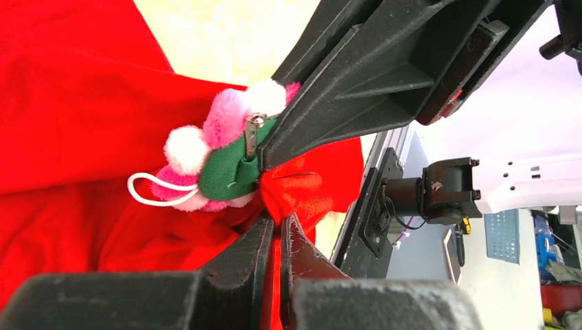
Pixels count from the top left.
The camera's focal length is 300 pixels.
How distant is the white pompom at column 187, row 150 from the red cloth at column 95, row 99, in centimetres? 10.7 centimetres
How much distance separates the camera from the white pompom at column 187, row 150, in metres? 0.095 metres
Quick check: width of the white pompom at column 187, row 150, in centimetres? 1.3 centimetres
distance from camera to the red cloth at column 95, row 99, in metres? 0.163 metres
